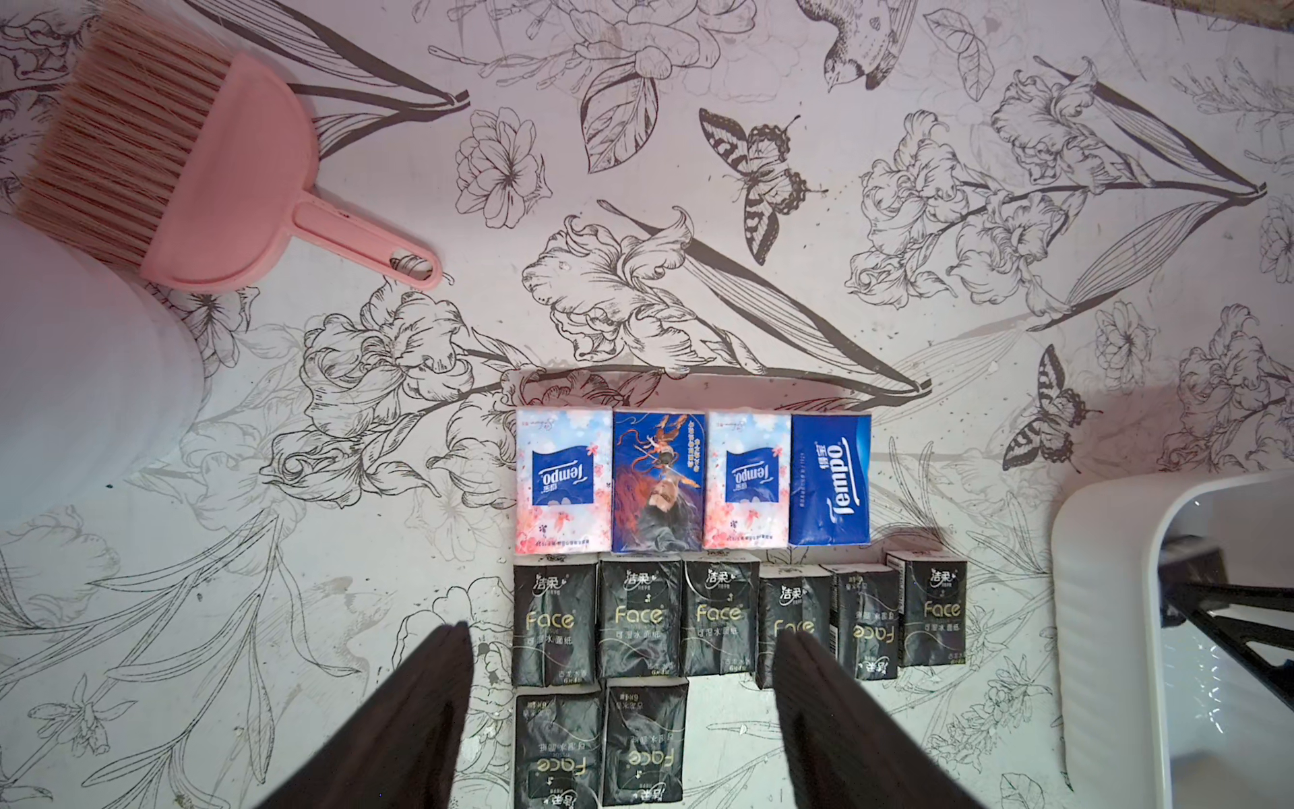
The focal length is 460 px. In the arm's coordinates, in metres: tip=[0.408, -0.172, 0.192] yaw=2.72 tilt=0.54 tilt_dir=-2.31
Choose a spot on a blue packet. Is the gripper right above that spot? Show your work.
Blue packet: at (829, 439)
Where the gripper would land: (577, 508)
Offset right in the picture ≈ 0.145 m
Offset up in the picture ≈ 0.032 m
Picture right, in the arm's axes = (cos(yaw), sin(yaw)) = (cos(2.72), sin(2.72)) = (-0.912, 0.409)
Picture up, in the arm's axes = (-sin(yaw), cos(yaw)) = (-0.409, -0.912)
Move = offset right · picture right + offset up · picture up = 0.145 · (-0.912, 0.409) + 0.032 · (-0.409, -0.912) = (-0.145, 0.030) m
Goal = tip + move = (0.408, -0.172) + (-0.145, 0.030) = (0.263, -0.142) m
Distance to move = √((-0.145)² + 0.030²) = 0.148 m
Lined up (within 0.02 m)? 0.148 ≥ 0.02, so no
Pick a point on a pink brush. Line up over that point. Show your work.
Pink brush: at (168, 181)
Where the gripper would land: (577, 508)
Offset right in the picture ≈ -0.209 m
Offset up in the picture ≈ 0.161 m
Picture right, in the arm's axes = (cos(yaw), sin(yaw)) = (cos(2.72), sin(2.72)) = (-0.912, 0.409)
Picture up, in the arm's axes = (-sin(yaw), cos(yaw)) = (-0.409, -0.912)
Move = offset right · picture right + offset up · picture up = -0.209 · (-0.912, 0.409) + 0.161 · (-0.409, -0.912) = (0.125, -0.232) m
Goal = tip + move = (0.408, -0.172) + (0.125, -0.232) = (0.533, -0.404) m
Distance to move = √(0.125² + (-0.232)²) = 0.264 m
Lined up before the move (within 0.02 m)? 0.264 ≥ 0.02, so no
